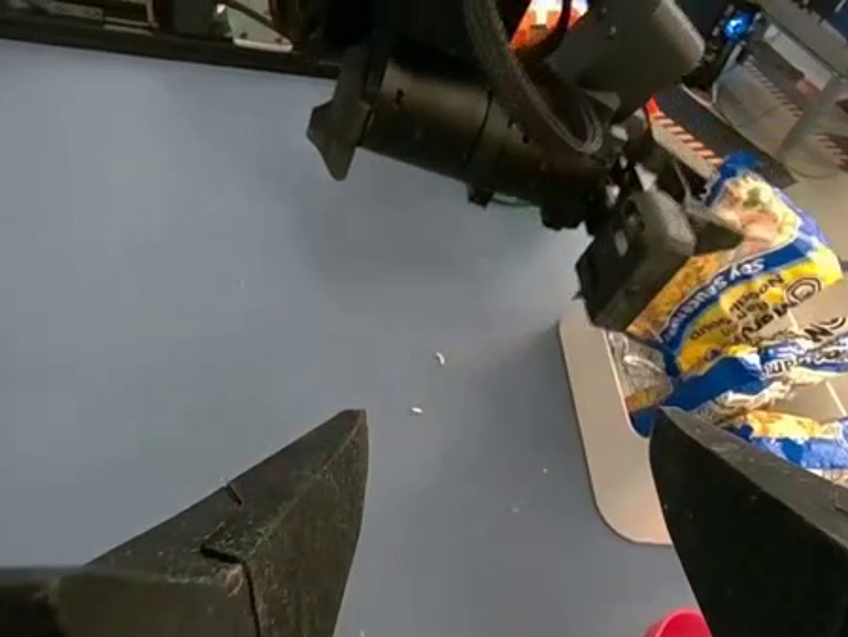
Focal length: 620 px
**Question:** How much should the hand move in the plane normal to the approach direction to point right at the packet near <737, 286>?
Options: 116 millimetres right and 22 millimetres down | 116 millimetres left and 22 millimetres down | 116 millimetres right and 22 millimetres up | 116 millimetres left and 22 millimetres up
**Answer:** 116 millimetres right and 22 millimetres down

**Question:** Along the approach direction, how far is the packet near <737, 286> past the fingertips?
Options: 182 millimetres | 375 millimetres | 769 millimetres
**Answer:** 182 millimetres

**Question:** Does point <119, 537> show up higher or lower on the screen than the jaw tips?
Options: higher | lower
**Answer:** lower

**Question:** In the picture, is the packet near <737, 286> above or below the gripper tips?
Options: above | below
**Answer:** above

